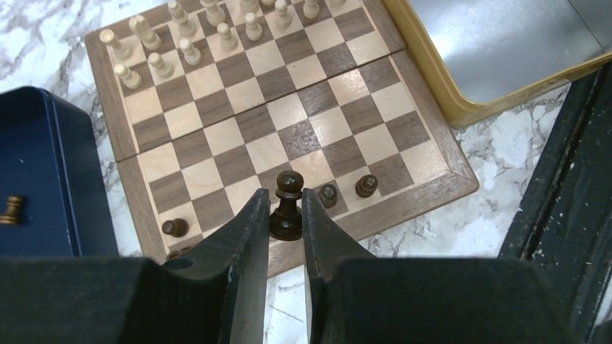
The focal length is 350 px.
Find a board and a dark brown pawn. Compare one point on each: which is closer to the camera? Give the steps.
Board: at (308, 103), depth: about 32.3 cm
Dark brown pawn: at (284, 221), depth: about 14.0 cm
Depths: 14.0 < 32.3
Answer: dark brown pawn
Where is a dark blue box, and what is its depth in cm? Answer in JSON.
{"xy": [24, 143], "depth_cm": 35.2}
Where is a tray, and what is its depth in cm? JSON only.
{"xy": [515, 19], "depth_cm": 35.6}
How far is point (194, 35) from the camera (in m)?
0.35
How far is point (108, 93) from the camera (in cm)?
33.6
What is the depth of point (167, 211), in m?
0.31
